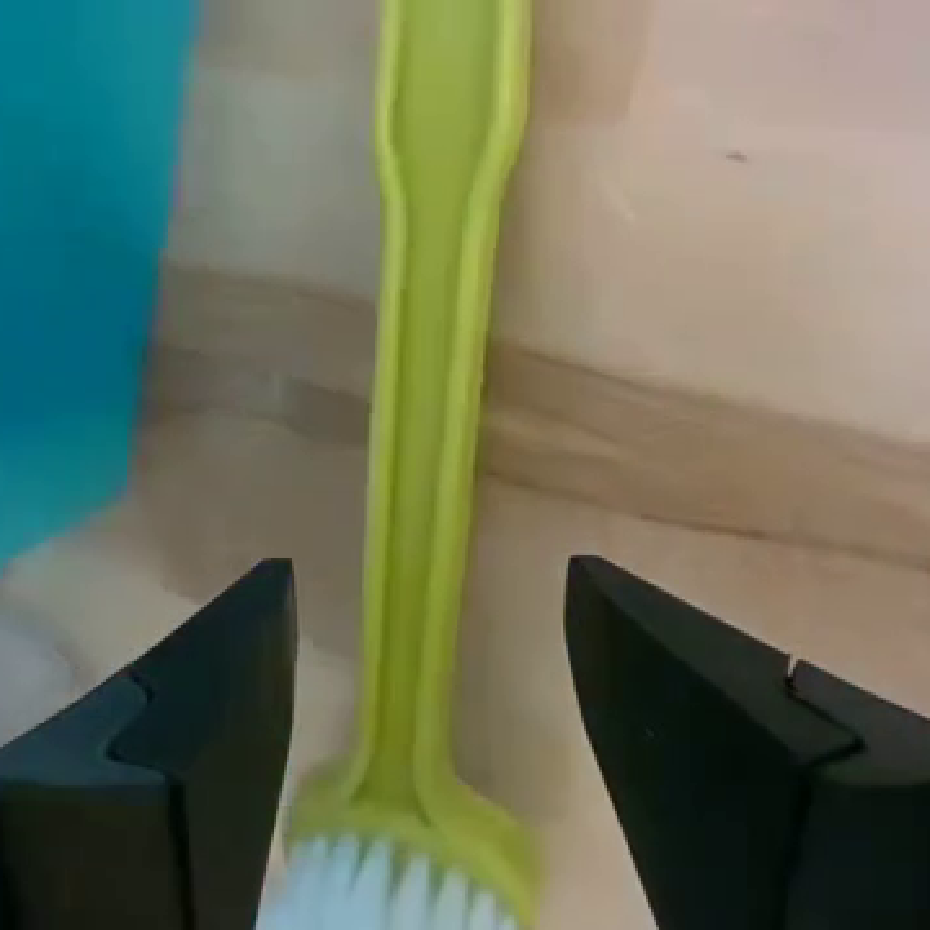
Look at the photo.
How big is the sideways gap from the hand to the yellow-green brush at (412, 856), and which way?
left 0.5 centimeters
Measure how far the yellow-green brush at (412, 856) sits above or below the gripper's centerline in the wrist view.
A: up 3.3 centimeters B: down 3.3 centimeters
B
